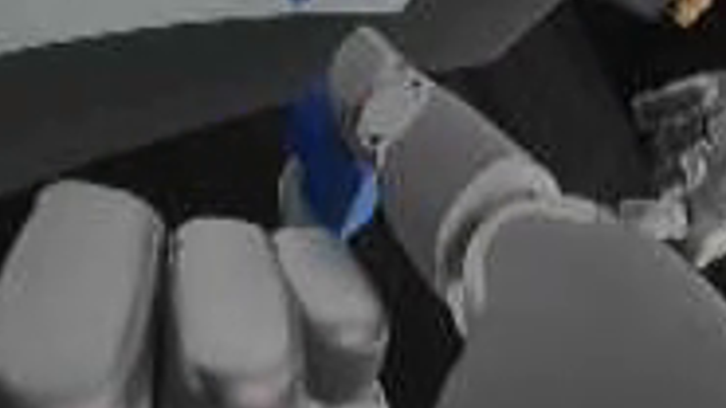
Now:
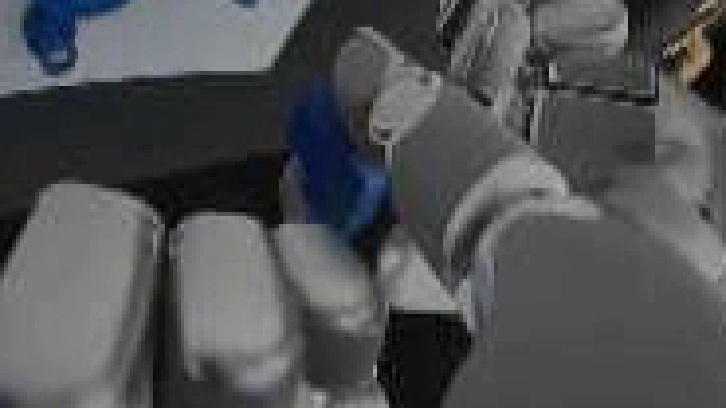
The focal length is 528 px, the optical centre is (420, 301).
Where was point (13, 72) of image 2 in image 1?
[239, 2]
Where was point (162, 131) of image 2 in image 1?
[305, 64]
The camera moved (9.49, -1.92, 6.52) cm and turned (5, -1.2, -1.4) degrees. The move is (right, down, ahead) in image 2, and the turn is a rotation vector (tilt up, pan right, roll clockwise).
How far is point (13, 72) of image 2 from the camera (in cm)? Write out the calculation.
Match in image 1: (239, 2)
Lens distortion: too large to triangulate
Depth ≈ 18.0 cm
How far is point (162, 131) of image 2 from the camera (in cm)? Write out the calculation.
Match in image 1: (305, 64)
Lens distortion: too large to triangulate
Depth ≈ 31.6 cm
